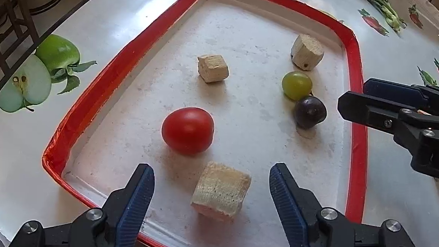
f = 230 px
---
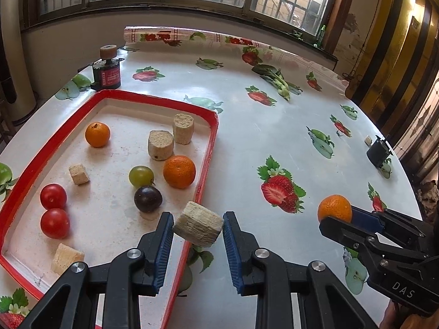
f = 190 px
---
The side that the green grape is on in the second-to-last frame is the right.
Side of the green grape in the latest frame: left.
